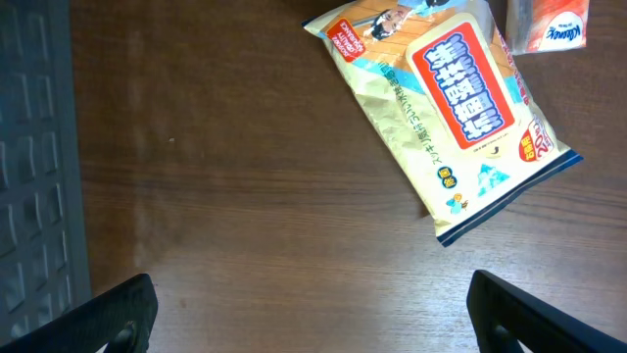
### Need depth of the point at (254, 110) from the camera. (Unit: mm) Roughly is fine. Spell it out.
two hundred sixty-six millimetres

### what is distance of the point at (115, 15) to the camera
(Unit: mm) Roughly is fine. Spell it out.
two hundred forty-four millimetres

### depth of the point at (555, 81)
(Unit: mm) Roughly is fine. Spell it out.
two hundred seventy-five millimetres

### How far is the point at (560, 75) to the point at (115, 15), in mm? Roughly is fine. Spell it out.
three hundred seventy-three millimetres

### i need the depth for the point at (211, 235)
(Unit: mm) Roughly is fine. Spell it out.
two hundred ninety millimetres

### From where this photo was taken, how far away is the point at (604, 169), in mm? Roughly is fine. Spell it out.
two hundred ninety-seven millimetres

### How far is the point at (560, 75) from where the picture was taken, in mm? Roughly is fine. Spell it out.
two hundred seventy-four millimetres

